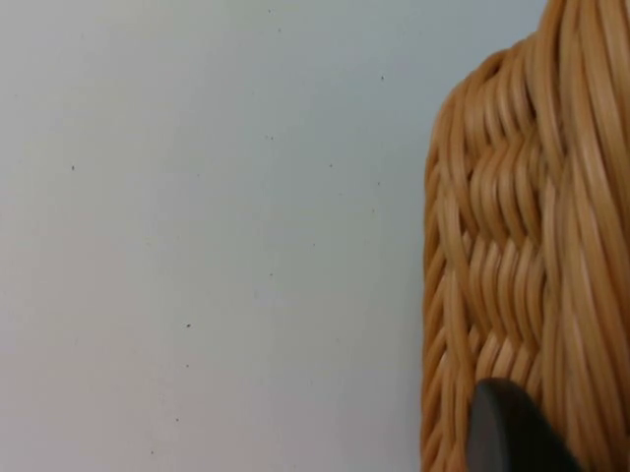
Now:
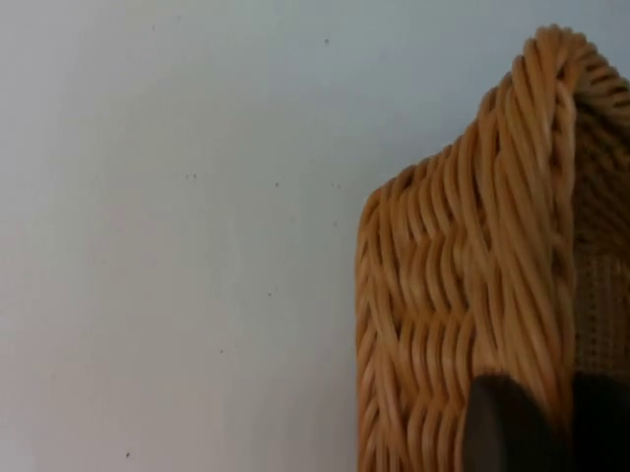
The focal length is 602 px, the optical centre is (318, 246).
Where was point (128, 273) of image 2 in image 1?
[214, 193]
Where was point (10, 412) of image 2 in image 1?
[111, 260]
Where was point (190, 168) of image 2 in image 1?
[271, 136]
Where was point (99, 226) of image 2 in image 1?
[200, 154]
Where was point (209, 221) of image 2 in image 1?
[278, 177]
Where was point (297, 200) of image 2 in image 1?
[347, 183]
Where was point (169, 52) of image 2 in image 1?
[270, 58]
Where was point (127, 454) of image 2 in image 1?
[187, 326]
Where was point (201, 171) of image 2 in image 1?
[278, 141]
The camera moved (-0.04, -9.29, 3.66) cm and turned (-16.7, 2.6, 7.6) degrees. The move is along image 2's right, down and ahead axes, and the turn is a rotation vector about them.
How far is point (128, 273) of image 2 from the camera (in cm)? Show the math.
In image 1: (214, 193)
Lens distortion: small
Corrected for the turn = (214, 193) rotated by (16.7, -2.6, -7.6) degrees = (158, 23)
Parallax in y = 23 - 273 = -250 px
Pixels from centre = 23 - 246 = -223 px
Depth = (focal length · move down - pixels from centre · move ahead) / parallax = (602 · (-9.29) - (-223) · 3.66) / (-250) = (-5592.58 - (-816.18)) / (-250) = -4776.4 / (-250) = 19.1 cm
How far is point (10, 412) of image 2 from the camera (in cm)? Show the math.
In image 1: (111, 260)
Lens distortion: small
Corrected for the turn = (111, 260) rotated by (16.7, -2.6, -7.6) degrees = (65, 111)
Parallax in y = 111 - 412 = -301 px
Pixels from centre = 111 - 246 = -135 px
Depth = (focal length · move down - pixels from centre · move ahead) / parallax = (602 · (-9.29) - (-135) · 3.66) / (-301) = (-5592.58 - (-494.1)) / (-301) = -5098.48 / (-301) = 16.9 cm
